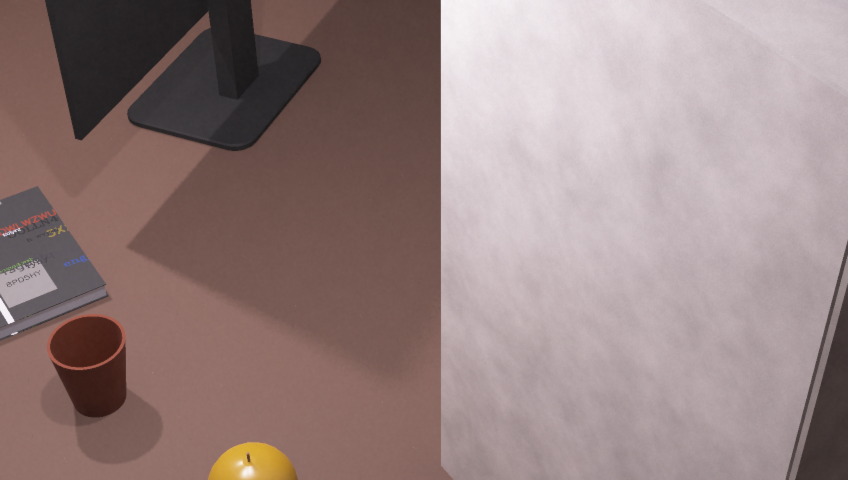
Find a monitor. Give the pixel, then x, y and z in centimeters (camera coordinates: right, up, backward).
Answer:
(191,83), at (-28.5, 19.2, -170.1)

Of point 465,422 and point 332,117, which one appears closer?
point 465,422

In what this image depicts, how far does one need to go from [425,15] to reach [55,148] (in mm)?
516

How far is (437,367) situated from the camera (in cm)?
135.7

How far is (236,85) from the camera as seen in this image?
5.455 feet

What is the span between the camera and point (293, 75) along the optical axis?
1.712 metres

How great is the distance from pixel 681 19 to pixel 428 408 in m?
0.656

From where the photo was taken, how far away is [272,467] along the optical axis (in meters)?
1.179

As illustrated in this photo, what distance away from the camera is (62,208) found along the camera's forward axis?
5.057 ft

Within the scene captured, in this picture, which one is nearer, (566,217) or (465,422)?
(566,217)

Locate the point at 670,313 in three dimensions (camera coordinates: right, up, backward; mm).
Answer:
(152, -45, -855)

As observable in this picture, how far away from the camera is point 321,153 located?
161.2 centimetres

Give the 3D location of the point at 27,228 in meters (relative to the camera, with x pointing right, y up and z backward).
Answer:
(-0.425, 0.012, -1.490)

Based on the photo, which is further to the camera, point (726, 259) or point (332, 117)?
point (332, 117)

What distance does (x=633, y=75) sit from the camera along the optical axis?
0.792 metres

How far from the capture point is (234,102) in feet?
5.483

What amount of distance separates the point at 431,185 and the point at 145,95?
38.3 centimetres

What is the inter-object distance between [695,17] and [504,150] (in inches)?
9.56
